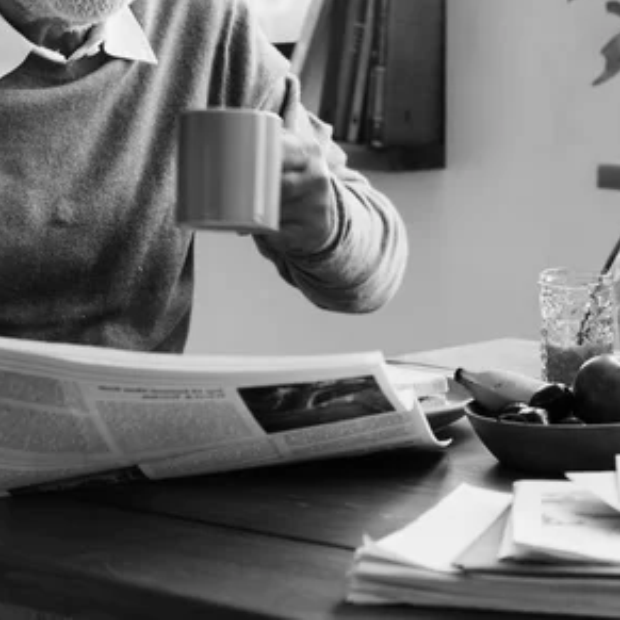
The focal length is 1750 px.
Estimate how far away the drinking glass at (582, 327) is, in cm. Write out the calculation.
Opposite edges: (567, 269), (570, 386)
Actual size: about 11.6 cm
Size in pixels = sqrt((570 - 567)^2 + (386 - 269)^2) = 117 px
Distance from the camera = focal length * actual size / size in pixels = 1750 * 11.6 / 117 = 173.5 cm
